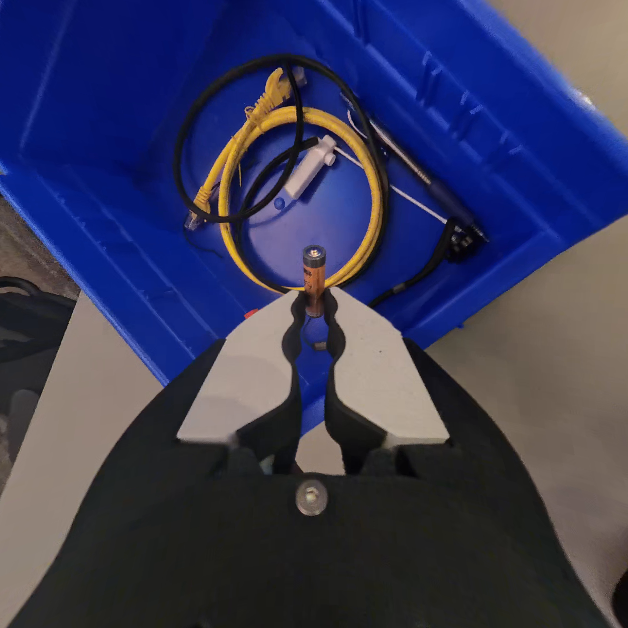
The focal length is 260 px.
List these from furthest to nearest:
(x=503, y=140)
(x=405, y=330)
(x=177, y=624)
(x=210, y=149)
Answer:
(x=210, y=149) > (x=405, y=330) > (x=503, y=140) > (x=177, y=624)

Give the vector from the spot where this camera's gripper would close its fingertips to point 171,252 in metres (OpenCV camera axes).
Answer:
(-0.123, -0.043, 0.084)

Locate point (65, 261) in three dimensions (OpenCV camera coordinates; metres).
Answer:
(-0.150, -0.032, 0.159)

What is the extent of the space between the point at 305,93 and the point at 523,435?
303 millimetres

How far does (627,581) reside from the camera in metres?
0.19

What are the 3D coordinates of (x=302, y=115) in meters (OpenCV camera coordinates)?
(-0.008, -0.136, 0.181)

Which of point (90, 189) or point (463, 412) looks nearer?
point (463, 412)

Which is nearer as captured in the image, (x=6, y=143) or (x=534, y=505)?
(x=534, y=505)

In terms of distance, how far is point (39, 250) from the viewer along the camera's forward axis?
1400 mm

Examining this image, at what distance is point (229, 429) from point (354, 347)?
0.05 metres

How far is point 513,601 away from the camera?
0.125ft

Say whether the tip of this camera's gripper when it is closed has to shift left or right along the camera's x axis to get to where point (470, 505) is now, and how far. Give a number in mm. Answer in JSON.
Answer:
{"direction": "right", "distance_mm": 30}

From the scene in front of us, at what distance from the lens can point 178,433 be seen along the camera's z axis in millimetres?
64

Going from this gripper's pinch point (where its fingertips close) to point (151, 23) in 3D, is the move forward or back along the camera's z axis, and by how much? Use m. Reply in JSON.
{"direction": "forward", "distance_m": 0.035}

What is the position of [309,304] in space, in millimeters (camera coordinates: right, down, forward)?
(-2, -5, 138)

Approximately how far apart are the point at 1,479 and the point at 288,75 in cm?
320.3

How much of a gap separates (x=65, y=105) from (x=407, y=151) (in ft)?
0.78

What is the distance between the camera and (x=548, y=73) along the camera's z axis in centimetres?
8.2

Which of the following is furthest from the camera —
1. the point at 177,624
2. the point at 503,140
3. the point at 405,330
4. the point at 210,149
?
the point at 210,149

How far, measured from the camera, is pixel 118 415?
400 mm

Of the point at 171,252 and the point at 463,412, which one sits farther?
the point at 171,252

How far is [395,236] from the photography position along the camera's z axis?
0.646 feet

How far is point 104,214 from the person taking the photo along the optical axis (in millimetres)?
201

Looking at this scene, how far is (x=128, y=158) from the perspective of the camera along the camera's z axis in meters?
0.24

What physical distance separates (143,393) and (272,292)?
0.28 m

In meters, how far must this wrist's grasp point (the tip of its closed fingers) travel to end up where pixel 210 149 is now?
0.18

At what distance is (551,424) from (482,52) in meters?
0.23
